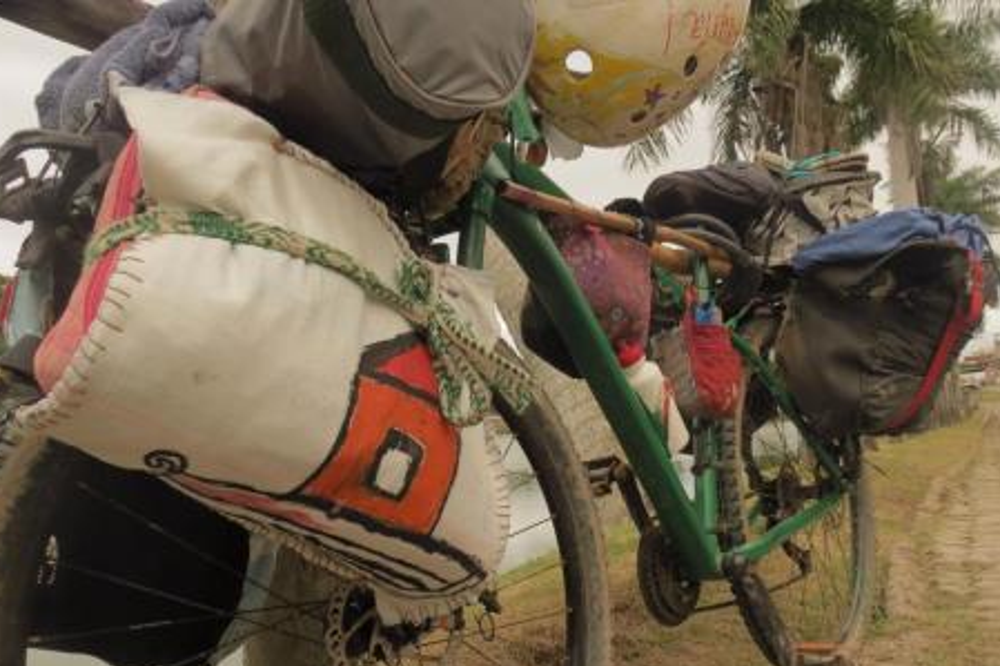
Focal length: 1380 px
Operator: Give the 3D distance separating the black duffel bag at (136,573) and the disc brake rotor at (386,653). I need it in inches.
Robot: 10.4 inches
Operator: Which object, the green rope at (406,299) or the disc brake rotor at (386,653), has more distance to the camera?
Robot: the disc brake rotor
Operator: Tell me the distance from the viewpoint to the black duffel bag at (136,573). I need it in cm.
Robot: 135.9 centimetres
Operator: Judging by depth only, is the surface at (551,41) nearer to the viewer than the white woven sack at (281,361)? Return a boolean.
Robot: false
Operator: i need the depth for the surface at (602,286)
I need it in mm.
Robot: 1705 millimetres
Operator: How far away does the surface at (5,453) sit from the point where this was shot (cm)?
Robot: 118.9 centimetres
